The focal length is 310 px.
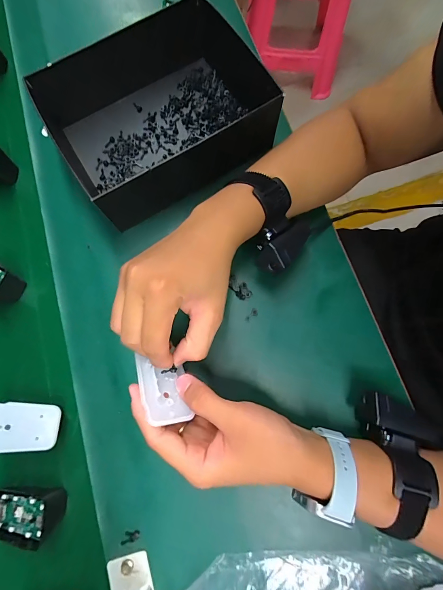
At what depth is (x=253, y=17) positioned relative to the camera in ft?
3.69

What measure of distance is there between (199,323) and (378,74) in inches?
64.74

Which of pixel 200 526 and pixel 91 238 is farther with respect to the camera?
pixel 91 238

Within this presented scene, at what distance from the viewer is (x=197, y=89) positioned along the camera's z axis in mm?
409

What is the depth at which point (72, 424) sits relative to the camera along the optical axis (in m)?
0.35

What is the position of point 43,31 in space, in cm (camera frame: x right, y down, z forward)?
(-27.8, -41.3, 44.2)

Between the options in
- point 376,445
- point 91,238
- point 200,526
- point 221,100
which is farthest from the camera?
point 221,100

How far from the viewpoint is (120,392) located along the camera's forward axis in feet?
1.15

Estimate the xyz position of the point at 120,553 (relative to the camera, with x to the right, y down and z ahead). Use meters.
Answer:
(-0.099, 0.251, 0.321)

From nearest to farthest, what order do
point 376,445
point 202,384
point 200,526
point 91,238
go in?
point 202,384 < point 376,445 < point 200,526 < point 91,238

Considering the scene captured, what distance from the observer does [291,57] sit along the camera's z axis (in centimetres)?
117.3

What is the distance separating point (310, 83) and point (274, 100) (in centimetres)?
148.5

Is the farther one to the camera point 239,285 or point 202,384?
point 239,285

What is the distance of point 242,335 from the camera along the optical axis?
1.177 feet

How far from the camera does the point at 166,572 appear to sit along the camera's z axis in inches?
12.60

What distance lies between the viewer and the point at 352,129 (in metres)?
0.31

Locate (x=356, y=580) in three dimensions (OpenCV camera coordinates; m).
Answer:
(0.129, 0.271, 0.320)

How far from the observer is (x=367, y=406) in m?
0.31

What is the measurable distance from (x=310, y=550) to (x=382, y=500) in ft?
0.36

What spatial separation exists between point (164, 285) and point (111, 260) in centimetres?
18.3

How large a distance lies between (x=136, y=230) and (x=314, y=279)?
225 mm

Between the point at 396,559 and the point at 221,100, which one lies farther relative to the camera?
the point at 221,100

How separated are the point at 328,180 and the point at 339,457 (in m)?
0.26
